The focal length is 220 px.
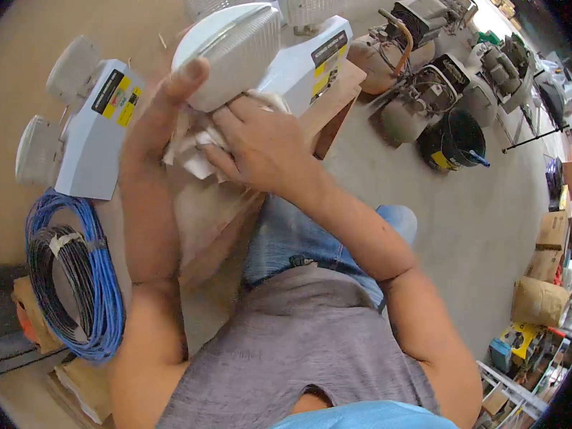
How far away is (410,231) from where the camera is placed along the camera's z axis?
574mm

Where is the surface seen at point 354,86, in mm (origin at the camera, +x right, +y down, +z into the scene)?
(146, -266, 385)

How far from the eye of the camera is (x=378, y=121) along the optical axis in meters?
0.96

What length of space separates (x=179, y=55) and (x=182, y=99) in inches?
1.71

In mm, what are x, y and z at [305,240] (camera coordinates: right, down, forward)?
(45, 61, 511)

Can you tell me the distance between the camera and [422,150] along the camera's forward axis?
0.92m

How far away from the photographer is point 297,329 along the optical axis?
27.4 cm

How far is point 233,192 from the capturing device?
1.244ft

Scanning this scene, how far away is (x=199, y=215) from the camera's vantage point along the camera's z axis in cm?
37.1

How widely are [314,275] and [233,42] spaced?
39.0 centimetres

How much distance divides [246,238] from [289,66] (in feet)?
1.26

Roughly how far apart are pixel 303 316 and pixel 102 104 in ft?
1.64

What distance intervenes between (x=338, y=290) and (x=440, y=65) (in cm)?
94.2

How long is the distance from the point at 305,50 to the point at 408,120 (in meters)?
0.85

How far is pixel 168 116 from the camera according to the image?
0.14 m

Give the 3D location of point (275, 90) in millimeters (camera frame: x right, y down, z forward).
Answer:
(-11, -153, 239)

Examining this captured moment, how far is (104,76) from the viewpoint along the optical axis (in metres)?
0.23

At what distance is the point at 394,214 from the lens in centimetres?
59.8
